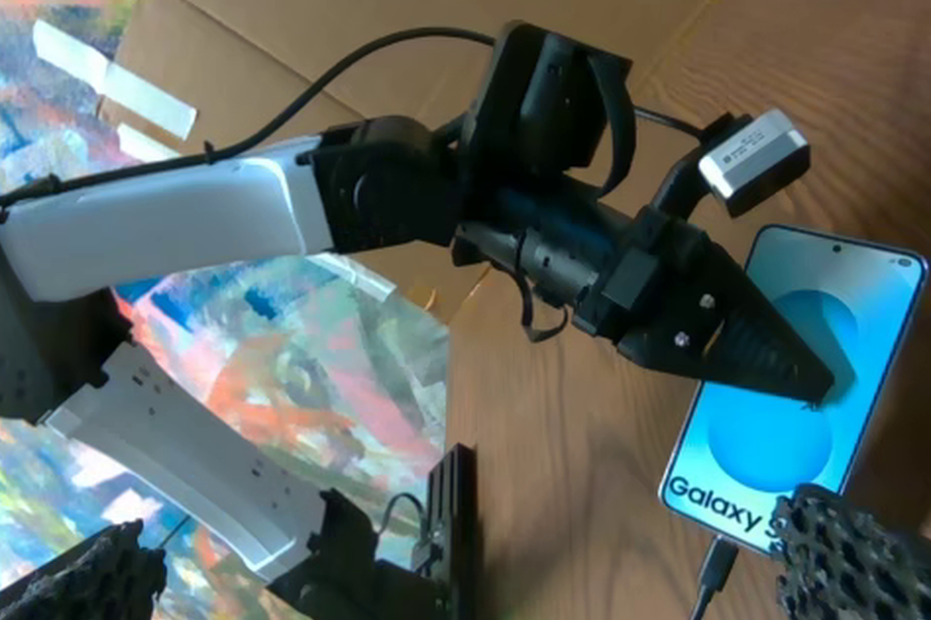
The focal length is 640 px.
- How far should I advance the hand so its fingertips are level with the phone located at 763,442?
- 6.6 inches
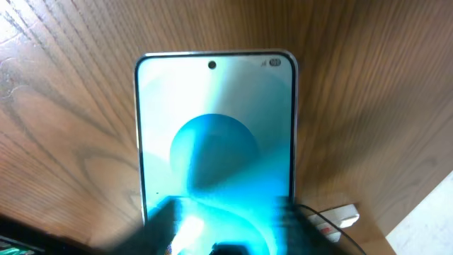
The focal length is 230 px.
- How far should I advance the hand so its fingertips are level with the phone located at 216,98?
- 0.9 inches
